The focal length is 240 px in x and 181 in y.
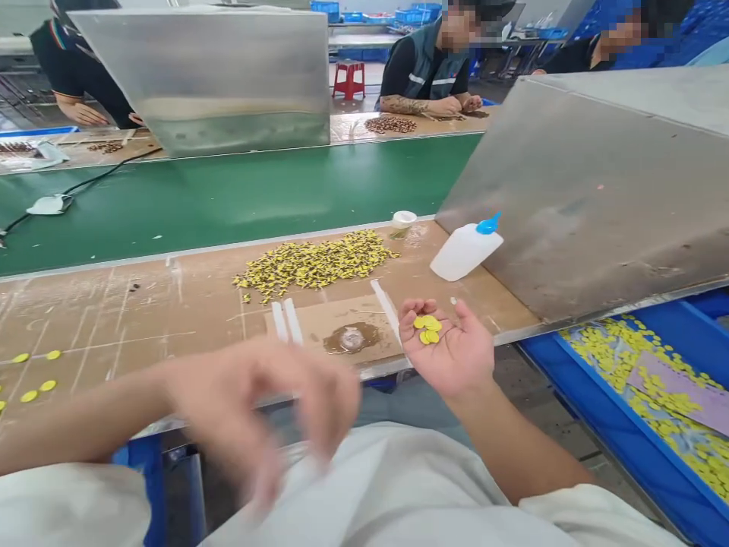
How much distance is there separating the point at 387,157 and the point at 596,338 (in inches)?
44.10

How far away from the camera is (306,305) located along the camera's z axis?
0.45m

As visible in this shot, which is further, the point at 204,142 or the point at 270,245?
the point at 204,142

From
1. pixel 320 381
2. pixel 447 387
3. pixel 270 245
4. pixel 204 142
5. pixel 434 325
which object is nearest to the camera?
pixel 320 381

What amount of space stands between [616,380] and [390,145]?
4.145 feet

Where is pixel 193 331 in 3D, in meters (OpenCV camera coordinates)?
(-0.310, 0.139, 0.397)

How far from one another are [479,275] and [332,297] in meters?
0.32

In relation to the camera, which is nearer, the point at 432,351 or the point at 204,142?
the point at 432,351

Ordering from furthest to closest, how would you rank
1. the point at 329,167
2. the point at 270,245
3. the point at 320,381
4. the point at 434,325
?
the point at 329,167
the point at 270,245
the point at 434,325
the point at 320,381

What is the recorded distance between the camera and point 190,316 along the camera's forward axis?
41.5cm

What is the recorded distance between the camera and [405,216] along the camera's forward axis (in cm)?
53.7

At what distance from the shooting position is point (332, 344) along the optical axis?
1.342 ft

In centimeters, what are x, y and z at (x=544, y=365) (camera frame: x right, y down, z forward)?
(44.8, 30.8, 65.7)

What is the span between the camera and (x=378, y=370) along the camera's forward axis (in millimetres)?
396

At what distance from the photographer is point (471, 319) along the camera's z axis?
29.6 centimetres

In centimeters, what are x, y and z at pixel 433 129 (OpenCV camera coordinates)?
(30.2, -85.1, 110.1)

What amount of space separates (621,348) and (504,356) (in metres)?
0.52

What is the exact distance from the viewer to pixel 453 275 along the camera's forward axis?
20.28 inches

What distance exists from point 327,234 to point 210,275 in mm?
293

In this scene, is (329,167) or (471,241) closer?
(471,241)

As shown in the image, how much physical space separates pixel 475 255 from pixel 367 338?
0.27 m

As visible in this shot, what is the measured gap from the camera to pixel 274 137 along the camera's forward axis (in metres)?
0.83

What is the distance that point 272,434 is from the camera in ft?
0.35
